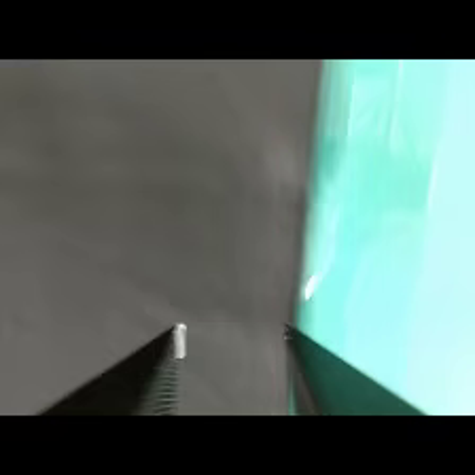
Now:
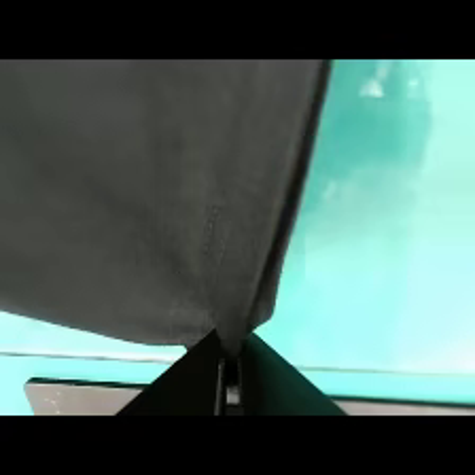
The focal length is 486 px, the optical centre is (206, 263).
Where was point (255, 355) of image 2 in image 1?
on the gripper
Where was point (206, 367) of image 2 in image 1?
on the gripper
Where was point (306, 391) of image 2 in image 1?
on the gripper
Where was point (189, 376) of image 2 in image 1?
on the gripper
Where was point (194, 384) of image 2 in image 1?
on the gripper
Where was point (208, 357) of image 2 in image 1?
on the gripper
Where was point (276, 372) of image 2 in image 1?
on the gripper
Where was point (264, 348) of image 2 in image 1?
on the gripper
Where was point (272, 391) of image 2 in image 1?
on the gripper
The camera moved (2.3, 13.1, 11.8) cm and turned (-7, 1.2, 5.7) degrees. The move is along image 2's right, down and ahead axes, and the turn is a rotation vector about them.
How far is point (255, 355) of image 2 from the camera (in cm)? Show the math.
Match in image 1: it moves with the camera, so can't triangulate
Depth by eye ≈ 13.7 cm
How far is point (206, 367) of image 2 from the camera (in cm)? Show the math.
Match in image 1: it moves with the camera, so can't triangulate
Depth by eye ≈ 12.9 cm
